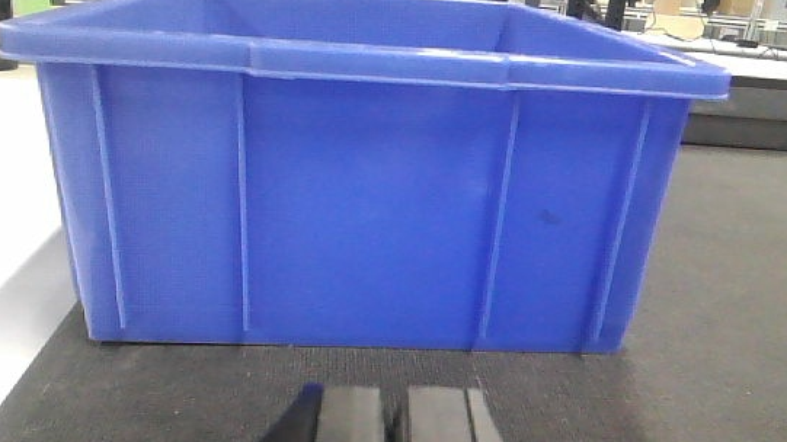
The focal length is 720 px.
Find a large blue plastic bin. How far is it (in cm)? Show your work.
Position in the image: (294, 165)
Opposite edges: (54, 158), (669, 172)
Span in the image = sqrt((669 - 54)**2 + (172 - 158)**2) = 615 px
Actual span ~ 31.8 cm
Depth = focal length * actual span / span in the image = 720 * 31.8 / 615 = 37.2 cm
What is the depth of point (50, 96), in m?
0.34
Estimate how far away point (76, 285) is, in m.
0.41
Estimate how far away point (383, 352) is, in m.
0.42
